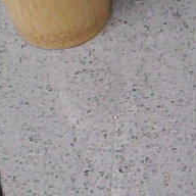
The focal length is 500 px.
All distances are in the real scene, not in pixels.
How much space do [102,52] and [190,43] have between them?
2.60 inches

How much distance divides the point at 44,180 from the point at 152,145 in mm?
73

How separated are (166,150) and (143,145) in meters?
0.015

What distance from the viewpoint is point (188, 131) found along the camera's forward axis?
0.334 metres

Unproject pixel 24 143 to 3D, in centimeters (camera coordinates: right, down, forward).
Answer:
(-4.9, 3.0, 34.7)

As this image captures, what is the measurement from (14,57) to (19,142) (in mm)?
72

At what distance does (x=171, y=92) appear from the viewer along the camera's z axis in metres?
0.350

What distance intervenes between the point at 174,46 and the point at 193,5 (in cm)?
4.3

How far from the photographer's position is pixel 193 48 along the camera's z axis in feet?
1.203

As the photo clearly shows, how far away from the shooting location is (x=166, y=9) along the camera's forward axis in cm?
38.9

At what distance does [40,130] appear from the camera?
1.148ft

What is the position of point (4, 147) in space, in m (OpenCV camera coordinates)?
(-0.062, 0.033, 0.347)

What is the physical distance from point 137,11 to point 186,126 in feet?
0.352

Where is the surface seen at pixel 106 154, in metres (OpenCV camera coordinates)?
(0.006, 0.037, 0.334)

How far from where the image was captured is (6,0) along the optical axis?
0.348 meters

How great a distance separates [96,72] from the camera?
1.206 ft

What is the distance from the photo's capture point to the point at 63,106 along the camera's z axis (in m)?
0.357

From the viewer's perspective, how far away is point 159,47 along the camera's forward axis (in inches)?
14.62
